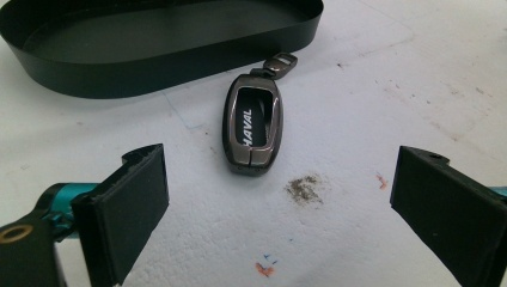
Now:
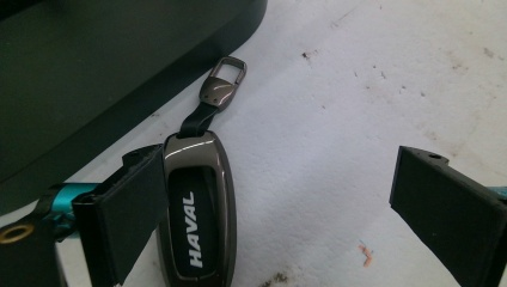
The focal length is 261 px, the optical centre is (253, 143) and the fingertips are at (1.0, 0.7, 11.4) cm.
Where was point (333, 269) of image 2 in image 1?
[353, 184]
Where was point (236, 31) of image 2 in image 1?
[292, 38]
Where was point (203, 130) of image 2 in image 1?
[267, 75]
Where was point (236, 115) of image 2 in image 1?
[286, 84]
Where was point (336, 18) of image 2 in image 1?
[363, 52]
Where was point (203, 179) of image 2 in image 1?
[258, 103]
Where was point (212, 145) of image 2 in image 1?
[272, 82]
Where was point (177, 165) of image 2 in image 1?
[246, 86]
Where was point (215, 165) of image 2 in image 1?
[274, 92]
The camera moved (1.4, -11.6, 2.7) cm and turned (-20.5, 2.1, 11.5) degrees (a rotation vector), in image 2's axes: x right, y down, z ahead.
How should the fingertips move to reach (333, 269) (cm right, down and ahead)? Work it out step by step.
In image 1: (353, 184)
Lens distortion: small
Without the rotation = (353, 184) rotated by (20.5, -2.1, -11.5) degrees = (341, 70)
Shift in y = 70 - 269 = -199 px
Pixels from centre = 70 - 143 = -73 px
Depth = (focal length * move down - pixels from centre * move ahead) / shift = (261 * (-11.6) - (-73) * 2.7) / (-199) = (-3027.6 - (-197.1)) / (-199) = -2830.5 / (-199) = 14.2 cm
Right of the camera = (x - centre x) * depth / focal length = (333 - 253) * 14.2 / 261 = 4.4 cm
Down from the camera = (y - centre y) * depth / focal length = (269 - 143) * 14.2 / 261 = 6.9 cm
From the fingertips = (right, down, depth) - fingertips = (4.4, 6.9, 14.2) - (1.0, 0.7, 11.4) = (3.4, 6.2, 2.8) cm
Between the fingers? no
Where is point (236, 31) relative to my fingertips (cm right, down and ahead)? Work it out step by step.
In image 1: (292, 38)
Lens distortion: small
Without the rotation = (292, 38) rotated by (20.5, -2.1, -11.5) degrees = (253, -101)
Shift in y = -101 - 31 = -132 px
Pixels from centre = -101 - 143 = -244 px
Depth = (focal length * move down - pixels from centre * move ahead) / shift = (261 * (-11.6) - (-244) * 2.7) / (-132) = (-3027.6 - (-658.8)) / (-132) = -2368.8 / (-132) = 17.9 cm
Right of the camera = (x - centre x) * depth / focal length = (236 - 253) * 17.9 / 261 = -1.2 cm
Down from the camera = (y - centre y) * depth / focal length = (31 - 143) * 17.9 / 261 = -7.7 cm
From the fingertips = (right, down, depth) - fingertips = (-1.2, -7.7, 17.9) - (1.0, 0.7, 11.4) = (-2.2, -8.4, 6.5) cm
Between the fingers? no
